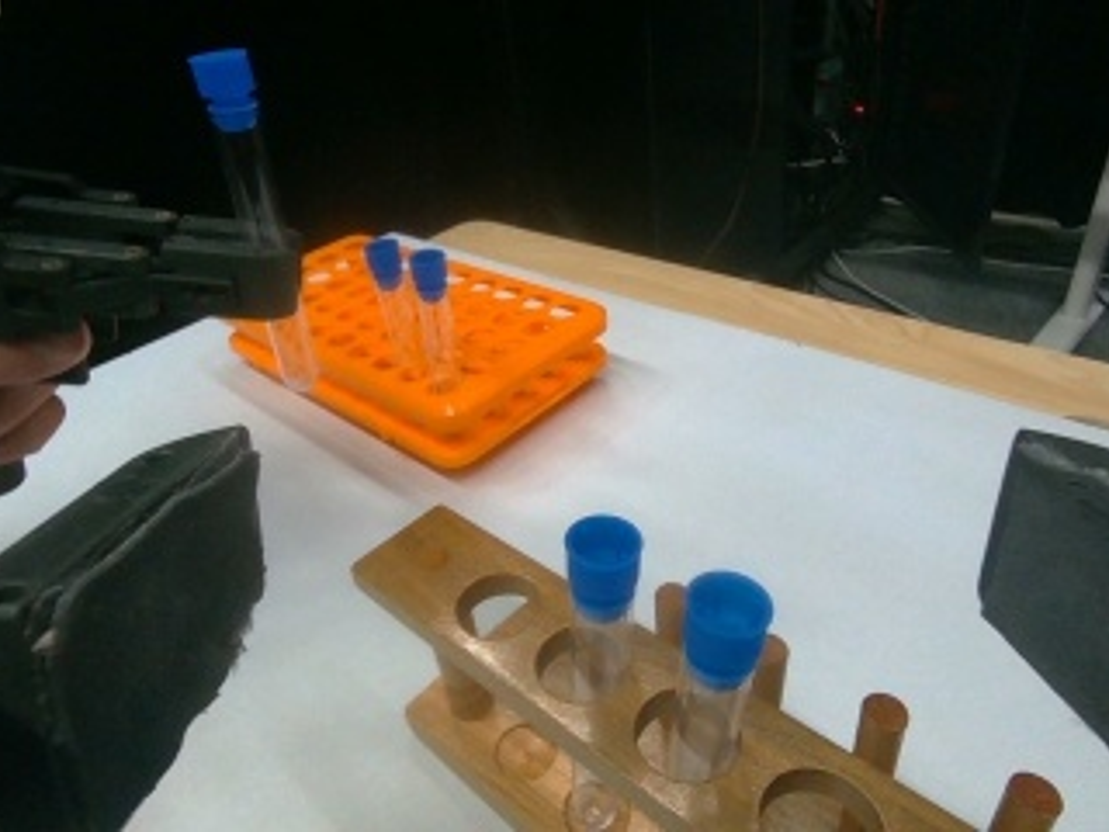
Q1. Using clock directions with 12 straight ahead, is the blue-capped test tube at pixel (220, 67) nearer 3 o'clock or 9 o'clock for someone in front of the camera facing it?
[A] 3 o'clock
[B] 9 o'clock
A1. [A]

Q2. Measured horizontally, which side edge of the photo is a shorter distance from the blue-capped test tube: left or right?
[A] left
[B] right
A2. [A]

